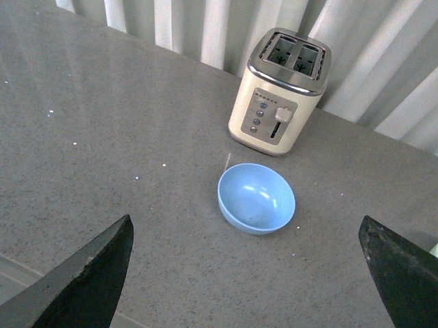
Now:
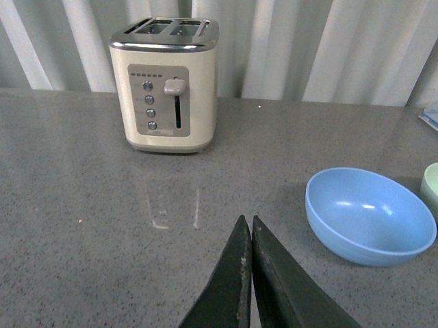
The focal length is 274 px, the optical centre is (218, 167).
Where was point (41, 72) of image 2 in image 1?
[169, 35]
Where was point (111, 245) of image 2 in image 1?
[209, 209]
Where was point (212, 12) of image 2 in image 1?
[329, 36]
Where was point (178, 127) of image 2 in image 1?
[271, 137]
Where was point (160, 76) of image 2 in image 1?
[275, 102]
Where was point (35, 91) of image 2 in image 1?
[159, 48]
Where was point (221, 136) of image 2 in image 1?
[296, 145]
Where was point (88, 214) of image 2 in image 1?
[196, 181]
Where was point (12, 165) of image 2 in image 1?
[146, 121]
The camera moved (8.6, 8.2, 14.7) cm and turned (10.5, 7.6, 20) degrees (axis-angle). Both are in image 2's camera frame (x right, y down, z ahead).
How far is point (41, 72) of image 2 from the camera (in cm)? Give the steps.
In image 1: (169, 35)
Lens distortion: small
With the camera's turn undone = (169, 35) rotated by (-10.5, -7.6, -20) degrees = (102, 117)
Parallax in x = 102 - 41 = 61 px
Pixels from centre = 102 - 218 = -116 px
Depth = (focal length · move right - pixels from centre · move ahead) / parallax = (274 · 8.6 - (-116) · 14.7) / 61 = (2356.4 - (-1705.2)) / 61 = 4061.6 / 61 = 66.6 cm
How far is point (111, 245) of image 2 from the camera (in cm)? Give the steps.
In image 1: (209, 209)
Lens distortion: small
With the camera's turn undone = (209, 209) rotated by (-10.5, -7.6, -20) degrees = (197, 269)
Parallax in x = 197 - 111 = 86 px
Pixels from centre = 197 - 218 = -21 px
Depth = (focal length · move right - pixels from centre · move ahead) / parallax = (274 · 8.6 - (-21) · 14.7) / 86 = (2356.4 - (-308.7)) / 86 = 2665.1 / 86 = 31.0 cm
